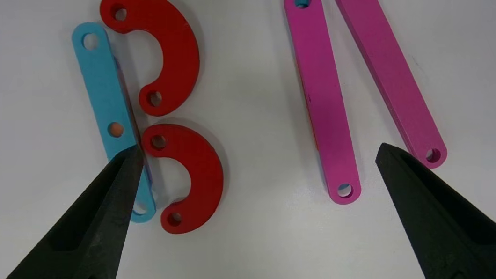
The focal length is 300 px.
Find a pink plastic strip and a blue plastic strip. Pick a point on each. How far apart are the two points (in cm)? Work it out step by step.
Pink plastic strip: at (315, 61), depth ≈ 17.4 cm
Blue plastic strip: at (99, 69), depth ≈ 17.3 cm
Difference in the image plane ≈ 12.5 cm
Depth difference = 17.4 - 17.3 = 0.1 cm
Distance = sqrt(difference in the image plane^2 + depth difference^2) = sqrt(12.5^2 + 0.1^2) = 12.5 cm
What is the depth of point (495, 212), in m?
0.199
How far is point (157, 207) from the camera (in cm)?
20.3
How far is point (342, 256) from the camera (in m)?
0.208
